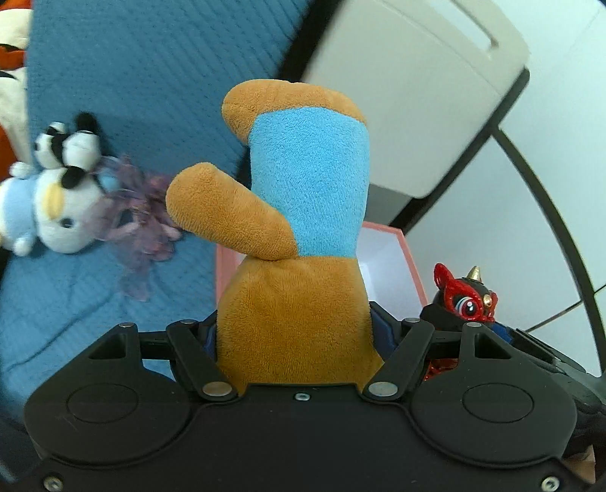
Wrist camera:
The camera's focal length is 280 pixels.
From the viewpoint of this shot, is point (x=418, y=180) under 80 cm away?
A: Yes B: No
A: Yes
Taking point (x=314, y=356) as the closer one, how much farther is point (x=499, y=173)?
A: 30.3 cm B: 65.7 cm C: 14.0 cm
A: 30.3 cm
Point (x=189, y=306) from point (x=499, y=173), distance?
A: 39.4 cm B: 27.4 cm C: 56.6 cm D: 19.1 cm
C: 56.6 cm
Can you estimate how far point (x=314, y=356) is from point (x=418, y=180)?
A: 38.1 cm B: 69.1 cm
A: 38.1 cm
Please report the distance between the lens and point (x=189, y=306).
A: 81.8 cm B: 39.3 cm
B: 39.3 cm
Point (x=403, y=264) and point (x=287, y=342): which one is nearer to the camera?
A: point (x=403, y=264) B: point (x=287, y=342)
B: point (x=287, y=342)
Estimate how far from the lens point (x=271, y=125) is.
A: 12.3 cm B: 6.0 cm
A: 12.3 cm
